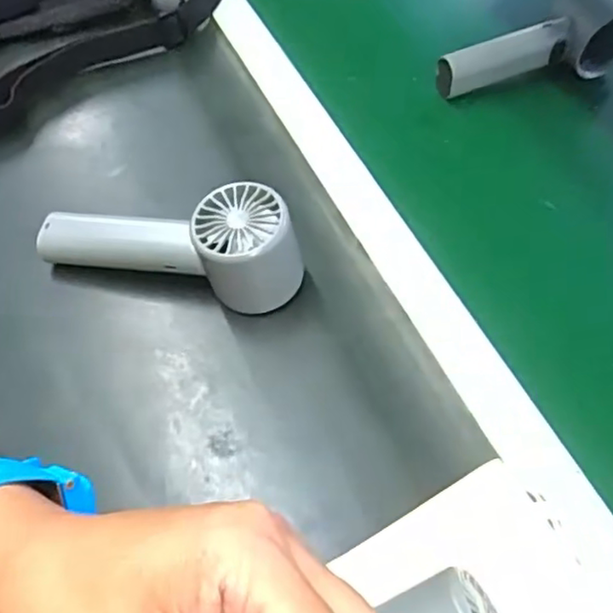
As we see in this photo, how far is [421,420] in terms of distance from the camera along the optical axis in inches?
13.44

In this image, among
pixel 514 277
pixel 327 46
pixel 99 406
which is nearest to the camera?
pixel 99 406

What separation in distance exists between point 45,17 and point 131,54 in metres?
0.08

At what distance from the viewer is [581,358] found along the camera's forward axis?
0.44 meters

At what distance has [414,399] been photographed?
34.8cm

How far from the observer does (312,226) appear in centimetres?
41.5

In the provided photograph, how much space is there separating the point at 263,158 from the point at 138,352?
0.553 ft

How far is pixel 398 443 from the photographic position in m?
0.34

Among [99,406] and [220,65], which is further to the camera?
[220,65]

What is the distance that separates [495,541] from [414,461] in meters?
0.05

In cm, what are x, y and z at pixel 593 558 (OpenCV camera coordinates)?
(13.4, 11.7, 29.7)

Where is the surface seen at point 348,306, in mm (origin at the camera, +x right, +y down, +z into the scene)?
(25, 0, 384)

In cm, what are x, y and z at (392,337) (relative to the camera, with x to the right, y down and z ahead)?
(5.0, 1.8, 37.0)

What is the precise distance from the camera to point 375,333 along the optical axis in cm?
37.3

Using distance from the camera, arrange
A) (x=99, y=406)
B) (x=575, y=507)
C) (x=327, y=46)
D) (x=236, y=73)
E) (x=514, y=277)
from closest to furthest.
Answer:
(x=575, y=507)
(x=99, y=406)
(x=514, y=277)
(x=236, y=73)
(x=327, y=46)

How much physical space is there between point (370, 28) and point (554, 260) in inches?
15.64

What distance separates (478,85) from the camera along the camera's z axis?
0.48 metres

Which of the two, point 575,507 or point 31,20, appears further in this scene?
point 31,20

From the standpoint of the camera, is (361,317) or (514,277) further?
(514,277)

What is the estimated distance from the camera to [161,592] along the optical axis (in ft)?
0.52

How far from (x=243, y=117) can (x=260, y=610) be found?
38.2 centimetres

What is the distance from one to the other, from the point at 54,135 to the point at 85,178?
43 mm

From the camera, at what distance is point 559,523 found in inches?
12.06
